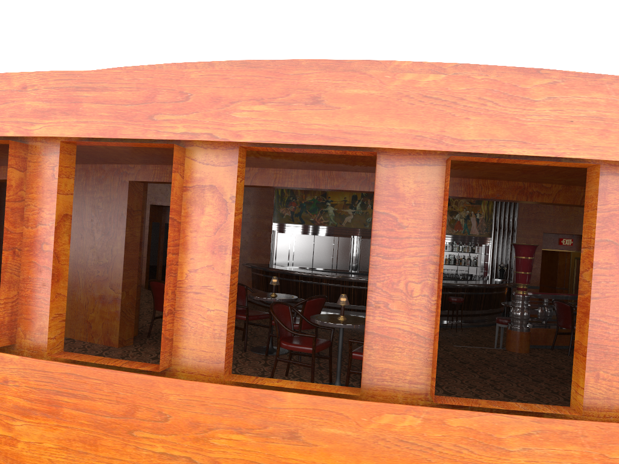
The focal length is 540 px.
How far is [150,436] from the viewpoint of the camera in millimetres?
3321

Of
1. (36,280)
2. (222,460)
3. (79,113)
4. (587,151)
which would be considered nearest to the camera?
(587,151)

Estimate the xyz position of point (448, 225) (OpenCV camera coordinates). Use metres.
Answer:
(3.98, -0.41, 15.32)

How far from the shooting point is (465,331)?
12.0 m

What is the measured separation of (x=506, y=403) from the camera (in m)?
3.19

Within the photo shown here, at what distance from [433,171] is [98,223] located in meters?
4.87

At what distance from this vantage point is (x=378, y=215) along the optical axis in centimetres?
330

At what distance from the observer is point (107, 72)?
3.41 meters

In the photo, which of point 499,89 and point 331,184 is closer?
point 499,89

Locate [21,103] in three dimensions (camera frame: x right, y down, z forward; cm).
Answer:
(-193, -91, 360)

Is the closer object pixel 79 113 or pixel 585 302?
pixel 585 302

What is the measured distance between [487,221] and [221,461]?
531 inches

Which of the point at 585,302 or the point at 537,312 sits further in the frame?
the point at 537,312

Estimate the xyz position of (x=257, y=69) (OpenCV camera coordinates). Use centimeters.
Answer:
(-60, -194, 611)

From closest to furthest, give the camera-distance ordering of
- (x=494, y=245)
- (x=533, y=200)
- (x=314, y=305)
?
(x=533, y=200), (x=314, y=305), (x=494, y=245)

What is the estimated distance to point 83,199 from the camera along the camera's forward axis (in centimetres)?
687

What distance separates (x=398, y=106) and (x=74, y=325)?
5.53m

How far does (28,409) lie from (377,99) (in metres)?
2.99

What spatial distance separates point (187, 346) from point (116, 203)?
367 cm

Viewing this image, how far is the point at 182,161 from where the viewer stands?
3.48 metres

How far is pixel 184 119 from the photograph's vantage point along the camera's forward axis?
129 inches

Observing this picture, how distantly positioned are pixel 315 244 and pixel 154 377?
12.2 meters

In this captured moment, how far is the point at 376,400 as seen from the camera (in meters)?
3.30
